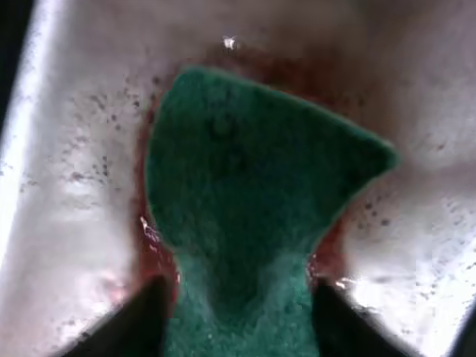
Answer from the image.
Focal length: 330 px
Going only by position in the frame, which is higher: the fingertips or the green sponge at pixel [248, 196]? the green sponge at pixel [248, 196]
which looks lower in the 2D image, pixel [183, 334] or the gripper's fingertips pixel [183, 334]
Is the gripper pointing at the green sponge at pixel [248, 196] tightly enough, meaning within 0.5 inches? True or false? false
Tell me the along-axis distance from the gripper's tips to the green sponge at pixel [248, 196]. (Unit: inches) about 0.3 inches
